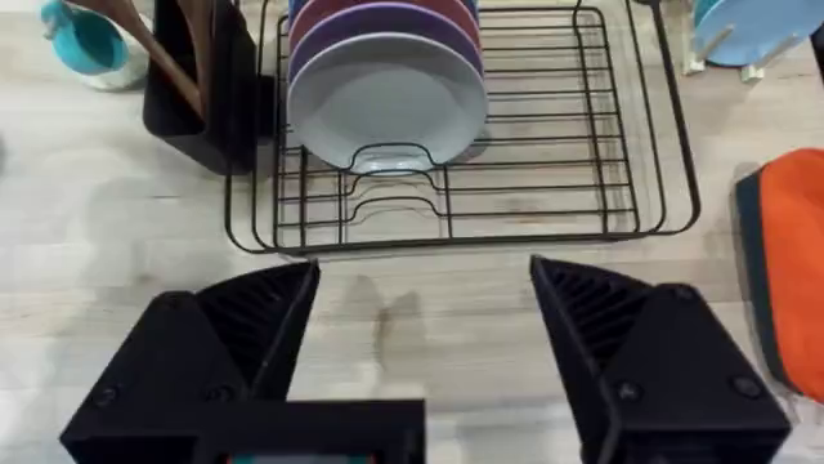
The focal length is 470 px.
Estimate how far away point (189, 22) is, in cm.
36.6
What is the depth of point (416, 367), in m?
0.448
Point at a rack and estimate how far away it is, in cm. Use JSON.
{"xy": [541, 193], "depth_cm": 49.2}
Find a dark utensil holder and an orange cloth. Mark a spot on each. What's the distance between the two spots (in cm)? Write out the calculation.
Dark utensil holder: at (206, 89), depth ~ 39.5 cm
Orange cloth: at (786, 270), depth ~ 42.6 cm
Difference in the image plane ~ 53.4 cm
Depth difference = 42.6 - 39.5 = 3.1 cm
Straight-line distance = sqrt(difference in the image plane**2 + depth difference**2) = sqrt(53.4**2 + 3.1**2) = 53.5 cm
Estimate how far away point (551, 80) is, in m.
0.528
